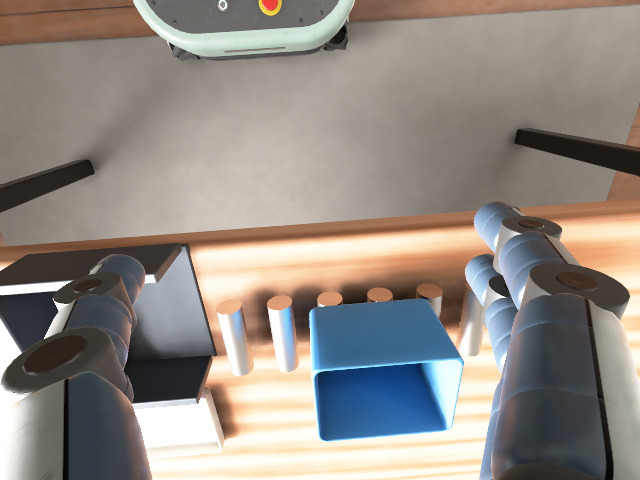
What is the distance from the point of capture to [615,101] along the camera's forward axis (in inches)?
40.61

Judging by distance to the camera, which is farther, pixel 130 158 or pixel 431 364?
pixel 130 158

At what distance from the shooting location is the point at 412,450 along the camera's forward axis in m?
0.49

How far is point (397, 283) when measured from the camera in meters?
0.35

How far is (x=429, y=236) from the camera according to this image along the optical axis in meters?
0.33

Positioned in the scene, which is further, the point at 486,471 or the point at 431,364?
the point at 431,364

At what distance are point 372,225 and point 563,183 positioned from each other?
1.16m

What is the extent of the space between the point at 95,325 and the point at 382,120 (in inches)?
41.47

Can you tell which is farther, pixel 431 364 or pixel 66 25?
pixel 66 25

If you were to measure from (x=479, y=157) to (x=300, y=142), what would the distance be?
0.61 m

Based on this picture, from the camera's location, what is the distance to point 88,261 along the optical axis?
289mm

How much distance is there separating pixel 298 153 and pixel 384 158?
290 mm

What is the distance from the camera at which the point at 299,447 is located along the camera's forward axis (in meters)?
0.47

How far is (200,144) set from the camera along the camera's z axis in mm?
1025

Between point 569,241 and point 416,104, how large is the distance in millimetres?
792

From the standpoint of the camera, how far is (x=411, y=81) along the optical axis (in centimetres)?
97.7

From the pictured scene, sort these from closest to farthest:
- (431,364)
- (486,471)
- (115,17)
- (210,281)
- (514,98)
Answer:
(486,471)
(431,364)
(210,281)
(115,17)
(514,98)

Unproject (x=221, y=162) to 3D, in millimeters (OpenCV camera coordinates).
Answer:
(-326, -257, 1053)

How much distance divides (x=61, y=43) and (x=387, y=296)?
114.8 centimetres

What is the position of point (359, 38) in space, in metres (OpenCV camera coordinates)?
(0.114, -0.583, 0.921)

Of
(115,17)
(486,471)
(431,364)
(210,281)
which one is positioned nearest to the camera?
(486,471)

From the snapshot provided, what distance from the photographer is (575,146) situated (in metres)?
0.83

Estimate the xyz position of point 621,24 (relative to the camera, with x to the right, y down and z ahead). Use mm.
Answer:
(889, -636, 939)
